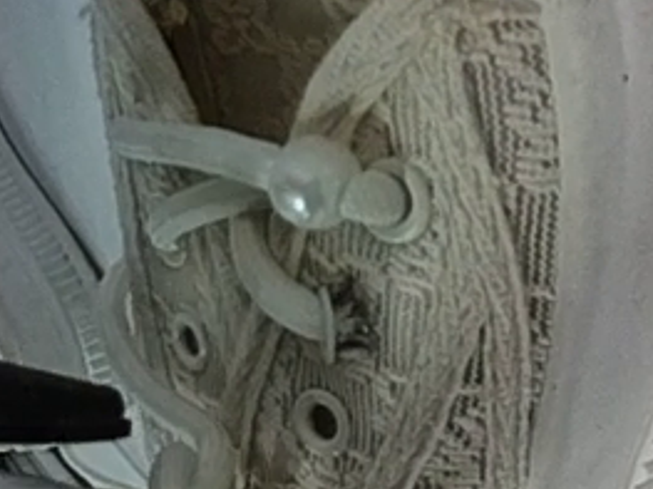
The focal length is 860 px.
d(the surface at x=202, y=485, the surface at x=435, y=415): 3.7 cm
d(the surface at x=8, y=142, the surface at x=70, y=127): 6.6 cm
d(the surface at x=616, y=224, the surface at x=279, y=117): 5.8 cm
viewer distance to the surface at x=616, y=224: 8.1 cm
camera range to the surface at x=373, y=177: 8.6 cm
the surface at x=435, y=415 or the surface at x=279, y=117 nearer camera: the surface at x=435, y=415
which farther the surface at x=8, y=142 or the surface at x=70, y=127: the surface at x=8, y=142
lens-to-surface at x=202, y=485 distance: 11.2 cm
